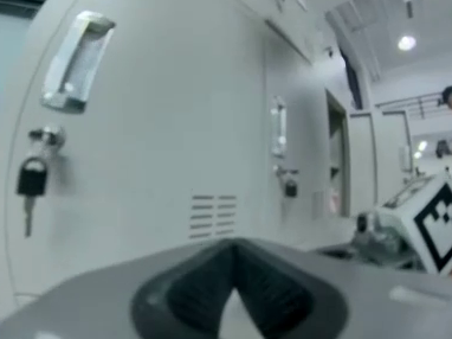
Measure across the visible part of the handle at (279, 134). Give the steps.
Real size ~ 10.9 cm
Endpoints: (279, 97), (279, 157)
Size in pixels = 157 - 97 = 60 px
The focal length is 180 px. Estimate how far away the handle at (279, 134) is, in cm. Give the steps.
Distance = focal length * real size / size in pixels = 180 * 10.9 / 60 = 32.7 cm
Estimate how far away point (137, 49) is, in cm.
16.0
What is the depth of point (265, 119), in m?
0.281
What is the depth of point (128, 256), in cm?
13.8
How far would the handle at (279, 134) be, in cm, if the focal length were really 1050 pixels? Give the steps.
Distance = focal length * real size / size in pixels = 1050 * 10.9 / 60 = 190.8 cm
